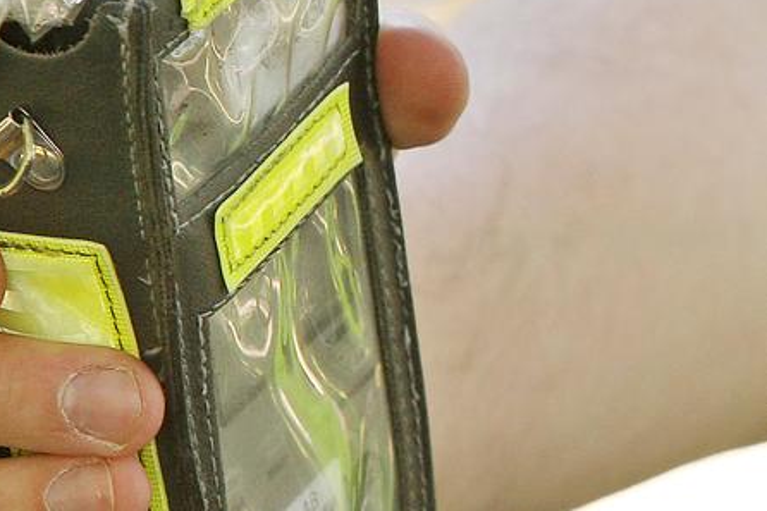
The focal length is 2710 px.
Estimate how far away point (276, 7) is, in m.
0.444
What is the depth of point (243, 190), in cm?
43.1
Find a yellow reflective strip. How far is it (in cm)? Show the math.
Pixel: (286, 186)
Endpoints: (220, 267), (348, 85)
Apparent size = √((348 - 220)² + (267 - 85)²) = 223 px
Actual size ≈ 3.6 cm
Depth = focal length · actual size / apparent size = 2710 · 3.6 / 223 = 43.7 cm
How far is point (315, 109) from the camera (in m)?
0.456
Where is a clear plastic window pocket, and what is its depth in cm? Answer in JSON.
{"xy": [253, 14], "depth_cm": 43.8}
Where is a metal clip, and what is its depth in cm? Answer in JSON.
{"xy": [19, 157], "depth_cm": 40.5}
